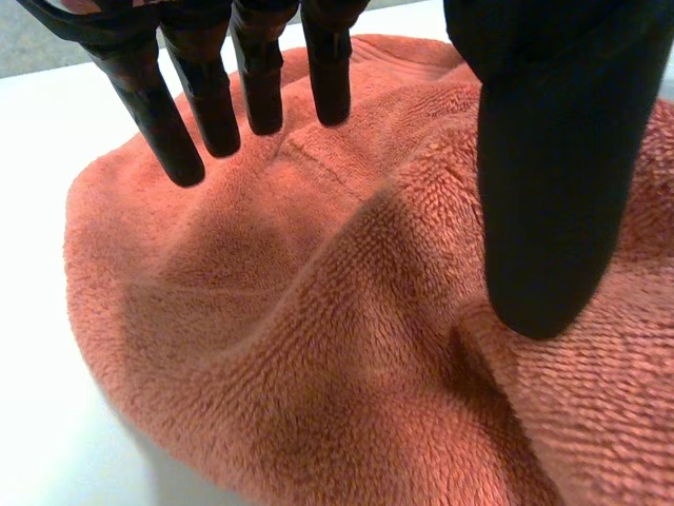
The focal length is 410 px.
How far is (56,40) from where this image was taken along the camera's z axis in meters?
0.619

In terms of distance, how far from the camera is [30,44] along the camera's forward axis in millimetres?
609

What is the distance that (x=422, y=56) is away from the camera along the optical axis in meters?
0.395

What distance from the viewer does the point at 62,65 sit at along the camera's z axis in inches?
25.09

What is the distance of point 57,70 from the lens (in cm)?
60.9
